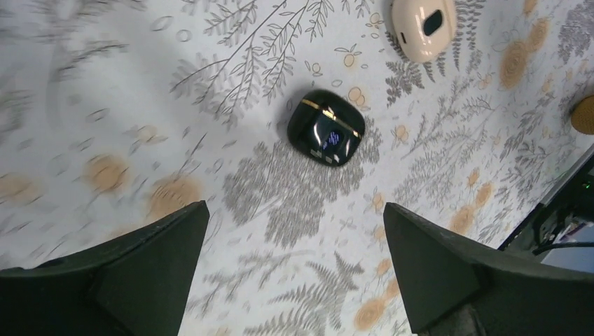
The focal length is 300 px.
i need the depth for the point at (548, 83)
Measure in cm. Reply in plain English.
Roughly 33.6 centimetres.
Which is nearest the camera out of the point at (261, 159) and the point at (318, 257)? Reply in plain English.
The point at (261, 159) sits closer.
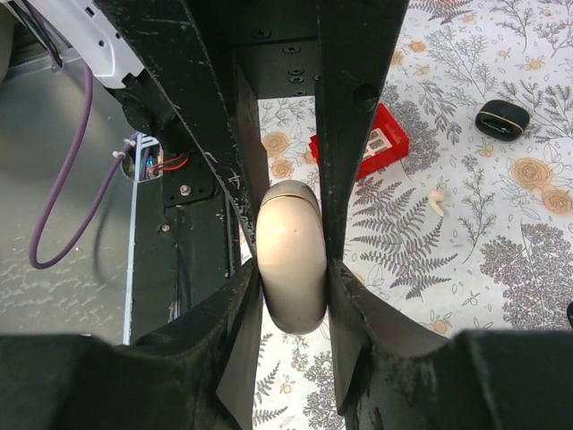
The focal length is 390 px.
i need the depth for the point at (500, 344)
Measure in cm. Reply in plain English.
Roughly 3.2 centimetres.
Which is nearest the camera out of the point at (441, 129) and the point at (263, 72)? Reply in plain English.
The point at (263, 72) sits closer.
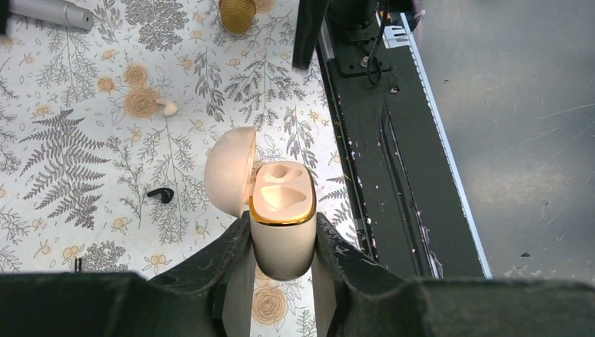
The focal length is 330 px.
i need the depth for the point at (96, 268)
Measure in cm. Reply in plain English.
Roughly 35.0 centimetres.
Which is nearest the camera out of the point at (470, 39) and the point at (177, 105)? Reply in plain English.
The point at (177, 105) sits closer.
